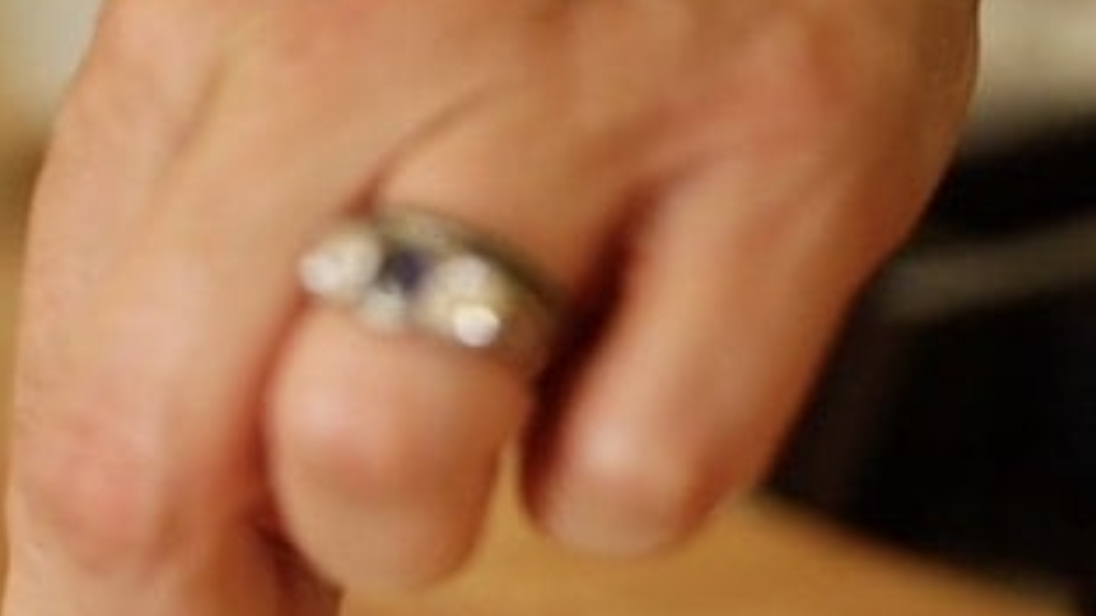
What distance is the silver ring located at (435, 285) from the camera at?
13.2 in
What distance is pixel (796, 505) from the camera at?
20.2 in
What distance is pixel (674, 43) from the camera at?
13.6 in
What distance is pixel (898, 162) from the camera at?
14.0 in
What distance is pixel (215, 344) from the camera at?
13.4 in
